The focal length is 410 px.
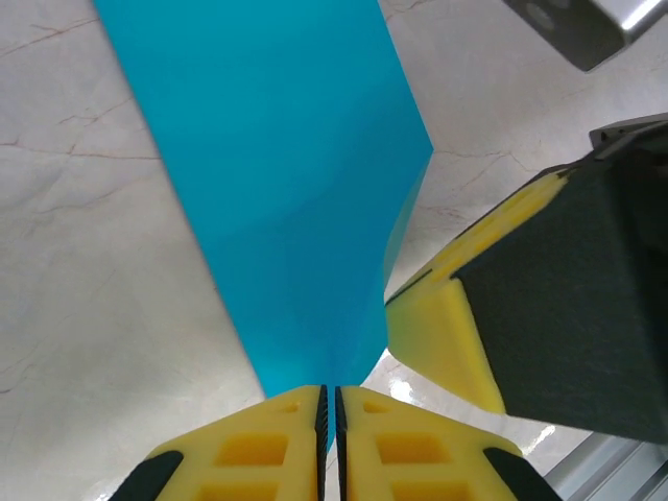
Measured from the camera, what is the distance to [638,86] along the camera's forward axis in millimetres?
253

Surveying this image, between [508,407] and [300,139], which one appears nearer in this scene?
[508,407]

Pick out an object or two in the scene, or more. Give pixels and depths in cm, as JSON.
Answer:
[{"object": "folded teal sheet", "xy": [283, 189], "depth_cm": 16.0}]

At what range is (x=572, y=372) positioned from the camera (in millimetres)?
87

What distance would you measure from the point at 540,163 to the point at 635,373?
0.529 ft

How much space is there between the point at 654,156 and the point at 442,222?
0.113m

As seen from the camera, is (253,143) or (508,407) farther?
(253,143)

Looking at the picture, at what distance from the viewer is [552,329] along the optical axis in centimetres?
8.6

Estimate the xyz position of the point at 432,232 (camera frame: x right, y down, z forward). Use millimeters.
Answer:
(48, -9, 188)

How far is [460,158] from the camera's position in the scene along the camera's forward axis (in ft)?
0.643

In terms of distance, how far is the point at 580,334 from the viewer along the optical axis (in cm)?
8.4

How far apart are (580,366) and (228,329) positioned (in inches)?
4.37

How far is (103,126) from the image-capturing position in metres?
0.137

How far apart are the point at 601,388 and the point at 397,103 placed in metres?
0.138

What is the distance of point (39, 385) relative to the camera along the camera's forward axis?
127mm

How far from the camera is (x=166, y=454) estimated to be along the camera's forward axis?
0.205 ft

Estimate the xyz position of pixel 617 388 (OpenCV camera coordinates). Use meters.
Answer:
(0.060, 0.028, 0.084)

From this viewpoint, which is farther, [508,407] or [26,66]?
[26,66]
